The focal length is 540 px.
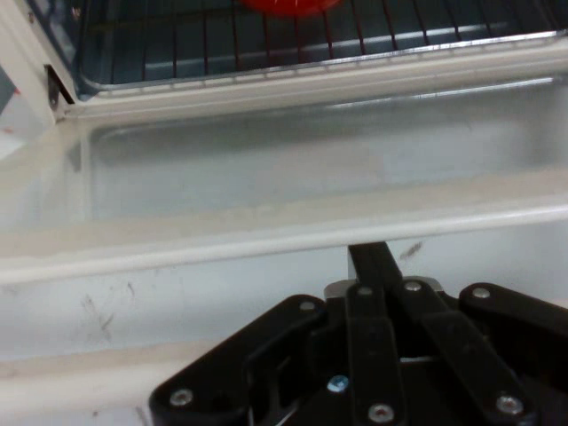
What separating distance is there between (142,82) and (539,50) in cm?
28.5

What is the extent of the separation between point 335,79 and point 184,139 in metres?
0.121

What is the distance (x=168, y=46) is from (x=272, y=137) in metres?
0.124

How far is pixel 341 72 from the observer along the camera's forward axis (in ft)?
1.280

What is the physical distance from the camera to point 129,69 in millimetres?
430

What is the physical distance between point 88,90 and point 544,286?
13.27 inches

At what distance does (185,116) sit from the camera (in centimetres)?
40.6

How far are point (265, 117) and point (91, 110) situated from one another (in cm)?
12.7

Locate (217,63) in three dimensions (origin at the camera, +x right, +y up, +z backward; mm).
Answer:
(-54, 120, -433)

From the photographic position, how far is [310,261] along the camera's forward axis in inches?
14.07

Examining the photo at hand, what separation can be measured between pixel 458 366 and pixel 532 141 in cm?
32.7

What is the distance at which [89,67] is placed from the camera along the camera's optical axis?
40.3 centimetres

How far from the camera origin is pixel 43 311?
1.162 feet

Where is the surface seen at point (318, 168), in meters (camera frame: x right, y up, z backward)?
(0.024, 0.032, -0.390)

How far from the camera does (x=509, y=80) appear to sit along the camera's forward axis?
41.1 centimetres

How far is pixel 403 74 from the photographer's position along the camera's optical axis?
0.395 metres

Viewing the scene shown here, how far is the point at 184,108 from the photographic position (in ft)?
1.307

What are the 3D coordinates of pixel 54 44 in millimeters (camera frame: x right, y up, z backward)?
(-154, 112, -362)
